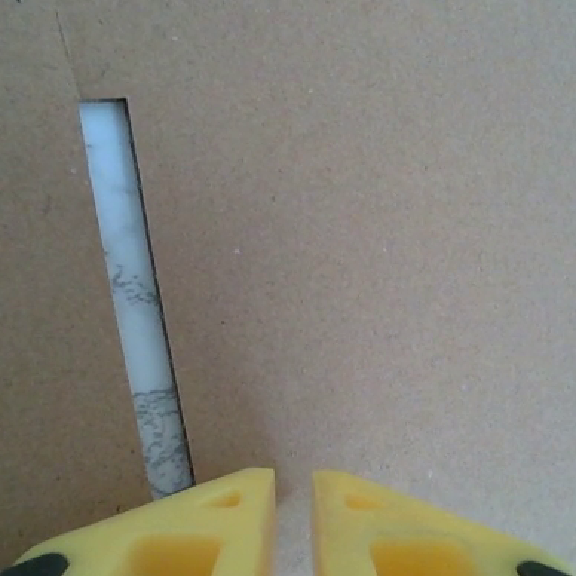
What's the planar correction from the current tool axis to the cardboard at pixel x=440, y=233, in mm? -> It's 31 mm right and 27 mm up.
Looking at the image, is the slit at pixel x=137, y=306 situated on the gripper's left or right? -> Left.
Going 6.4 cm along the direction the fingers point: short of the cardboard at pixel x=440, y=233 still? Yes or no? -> no
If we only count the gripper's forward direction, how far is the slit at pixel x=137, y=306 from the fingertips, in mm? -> Roughly 6 mm ahead of the tips.
